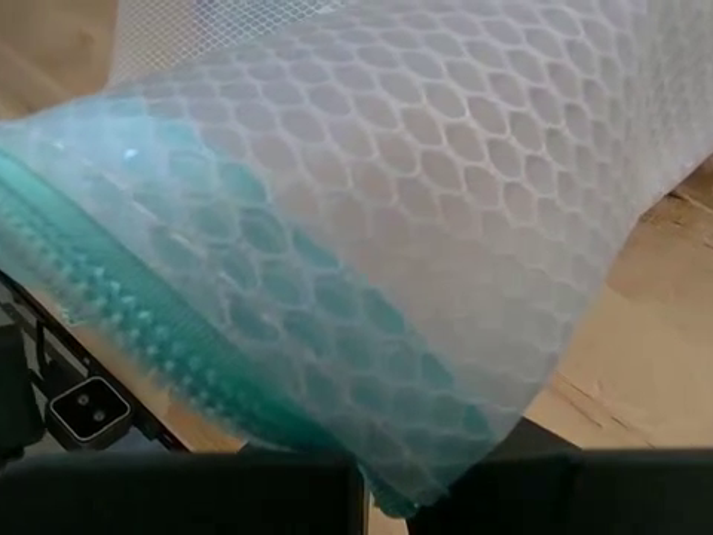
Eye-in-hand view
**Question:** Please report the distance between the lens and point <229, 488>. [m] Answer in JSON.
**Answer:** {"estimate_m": 0.034}

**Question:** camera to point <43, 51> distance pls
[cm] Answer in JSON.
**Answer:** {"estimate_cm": 31.1}

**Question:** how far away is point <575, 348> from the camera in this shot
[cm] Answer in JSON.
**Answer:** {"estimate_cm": 21.2}

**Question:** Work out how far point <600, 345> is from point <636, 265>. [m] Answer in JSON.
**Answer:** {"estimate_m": 0.037}

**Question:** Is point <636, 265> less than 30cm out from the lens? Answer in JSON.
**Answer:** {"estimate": true}

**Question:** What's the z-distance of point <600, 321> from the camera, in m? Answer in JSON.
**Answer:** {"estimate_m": 0.204}

